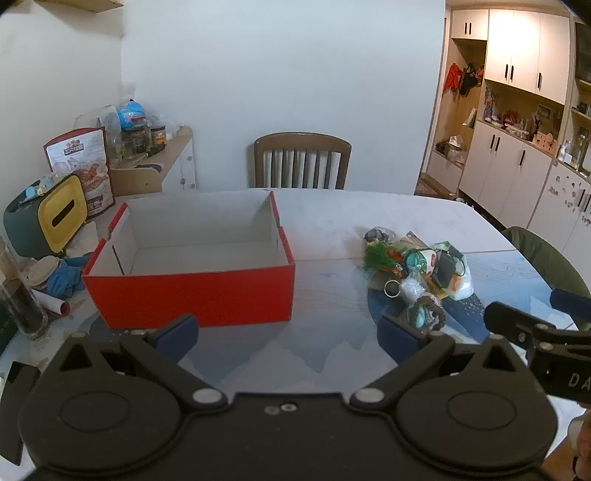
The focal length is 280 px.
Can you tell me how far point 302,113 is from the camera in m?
1.205

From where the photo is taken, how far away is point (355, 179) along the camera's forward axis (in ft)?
4.801

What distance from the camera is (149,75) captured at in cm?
95.4

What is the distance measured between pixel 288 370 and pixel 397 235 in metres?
0.409

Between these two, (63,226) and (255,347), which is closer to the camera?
(255,347)

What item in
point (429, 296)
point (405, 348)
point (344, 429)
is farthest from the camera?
point (429, 296)

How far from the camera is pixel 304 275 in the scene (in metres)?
0.473

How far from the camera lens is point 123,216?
16.29 inches

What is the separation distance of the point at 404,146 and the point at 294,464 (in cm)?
161.1

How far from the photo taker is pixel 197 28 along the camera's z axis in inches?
34.08

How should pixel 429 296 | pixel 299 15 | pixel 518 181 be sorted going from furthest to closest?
pixel 518 181
pixel 299 15
pixel 429 296

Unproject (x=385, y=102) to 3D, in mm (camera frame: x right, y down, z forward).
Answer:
(492, -771, 1209)

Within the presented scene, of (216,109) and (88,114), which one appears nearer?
(88,114)

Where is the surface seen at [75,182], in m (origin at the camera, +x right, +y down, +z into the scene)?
(-0.489, -0.159, 0.473)

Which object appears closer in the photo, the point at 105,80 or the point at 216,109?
the point at 105,80

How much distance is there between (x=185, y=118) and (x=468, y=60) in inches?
126.24

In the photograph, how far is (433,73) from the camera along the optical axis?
1.110 metres

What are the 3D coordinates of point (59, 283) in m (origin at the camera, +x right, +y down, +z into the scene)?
(-0.407, 0.056, 0.358)

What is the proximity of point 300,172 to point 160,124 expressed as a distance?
69.3 centimetres

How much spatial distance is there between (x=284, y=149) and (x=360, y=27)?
73.9 cm

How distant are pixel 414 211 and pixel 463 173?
237.7cm

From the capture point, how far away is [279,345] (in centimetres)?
35.6

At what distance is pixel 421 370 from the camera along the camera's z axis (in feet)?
0.214
